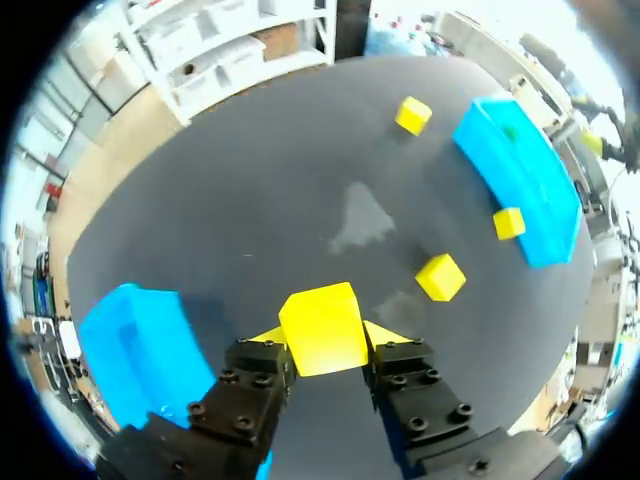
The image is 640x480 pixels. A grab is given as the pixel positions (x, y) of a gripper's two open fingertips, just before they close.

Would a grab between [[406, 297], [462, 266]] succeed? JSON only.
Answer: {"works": true}

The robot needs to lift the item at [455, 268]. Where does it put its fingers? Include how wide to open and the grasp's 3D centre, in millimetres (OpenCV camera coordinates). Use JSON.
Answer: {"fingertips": [[415, 253], [453, 303]], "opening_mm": 67, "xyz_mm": [103, 34, 183]}

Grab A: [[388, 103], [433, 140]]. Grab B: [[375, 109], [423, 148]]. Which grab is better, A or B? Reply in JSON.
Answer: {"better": "A", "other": "slips"}

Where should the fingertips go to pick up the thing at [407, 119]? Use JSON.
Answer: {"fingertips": [[393, 109], [430, 132]]}

